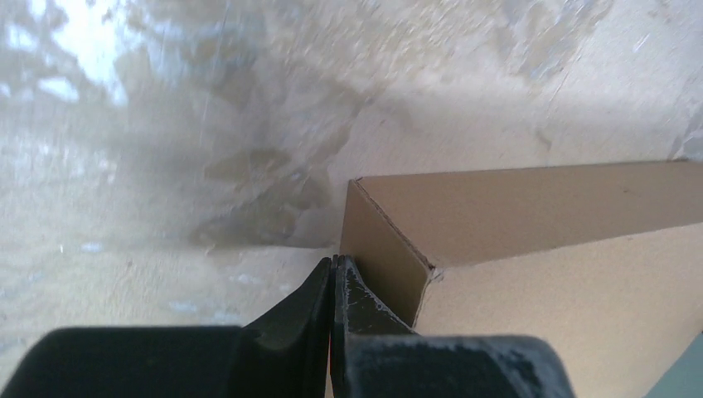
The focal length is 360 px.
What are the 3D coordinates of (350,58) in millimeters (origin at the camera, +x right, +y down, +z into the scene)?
(-2, -49, 122)

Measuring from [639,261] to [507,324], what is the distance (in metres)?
0.069

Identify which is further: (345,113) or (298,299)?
(345,113)

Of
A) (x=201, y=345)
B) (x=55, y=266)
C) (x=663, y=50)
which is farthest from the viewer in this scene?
(x=663, y=50)

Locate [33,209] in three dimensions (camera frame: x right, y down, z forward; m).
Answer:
(-0.099, 0.002, 0.107)

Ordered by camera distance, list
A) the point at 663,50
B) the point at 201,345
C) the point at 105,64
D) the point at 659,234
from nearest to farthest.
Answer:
the point at 201,345, the point at 105,64, the point at 659,234, the point at 663,50

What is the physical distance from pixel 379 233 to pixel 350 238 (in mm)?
27

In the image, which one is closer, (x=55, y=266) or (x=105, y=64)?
(x=105, y=64)

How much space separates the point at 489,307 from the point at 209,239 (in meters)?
0.104

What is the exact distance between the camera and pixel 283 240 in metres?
0.149

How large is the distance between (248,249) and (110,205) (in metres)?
0.050

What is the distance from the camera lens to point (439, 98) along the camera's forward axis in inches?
5.65

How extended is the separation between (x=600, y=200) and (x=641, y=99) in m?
0.080

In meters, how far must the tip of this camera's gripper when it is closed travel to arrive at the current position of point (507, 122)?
0.100

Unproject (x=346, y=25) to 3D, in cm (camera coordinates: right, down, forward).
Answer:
(-0.4, -5.8, 11.6)

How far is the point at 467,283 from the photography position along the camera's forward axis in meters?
0.109

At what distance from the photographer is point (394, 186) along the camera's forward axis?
5.72 inches

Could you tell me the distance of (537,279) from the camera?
0.123 metres

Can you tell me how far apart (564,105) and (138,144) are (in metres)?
0.184

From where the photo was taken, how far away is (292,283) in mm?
163

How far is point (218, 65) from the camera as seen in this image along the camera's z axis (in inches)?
4.23

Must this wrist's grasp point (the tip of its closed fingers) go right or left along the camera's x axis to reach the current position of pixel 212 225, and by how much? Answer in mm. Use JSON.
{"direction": "left", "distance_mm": 46}

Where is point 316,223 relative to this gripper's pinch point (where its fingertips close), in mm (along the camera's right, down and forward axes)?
(-9, -15, 3)

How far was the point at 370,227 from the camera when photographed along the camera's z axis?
0.436 ft

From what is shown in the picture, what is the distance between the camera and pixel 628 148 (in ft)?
0.696

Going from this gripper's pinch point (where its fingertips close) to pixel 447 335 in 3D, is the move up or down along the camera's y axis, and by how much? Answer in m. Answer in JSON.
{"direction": "down", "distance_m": 0.019}

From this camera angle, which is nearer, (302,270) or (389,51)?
(389,51)
